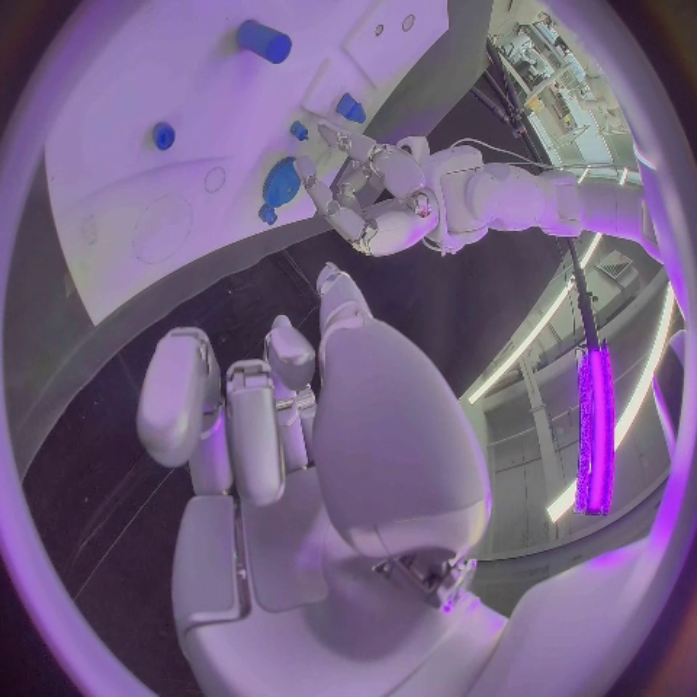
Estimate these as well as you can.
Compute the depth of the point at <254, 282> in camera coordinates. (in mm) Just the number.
793
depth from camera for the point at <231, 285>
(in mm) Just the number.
738
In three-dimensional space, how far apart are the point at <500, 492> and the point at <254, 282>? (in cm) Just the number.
356.5
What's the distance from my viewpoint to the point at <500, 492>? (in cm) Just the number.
202.7
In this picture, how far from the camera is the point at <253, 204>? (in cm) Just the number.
21.5
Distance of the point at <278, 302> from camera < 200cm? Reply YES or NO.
YES
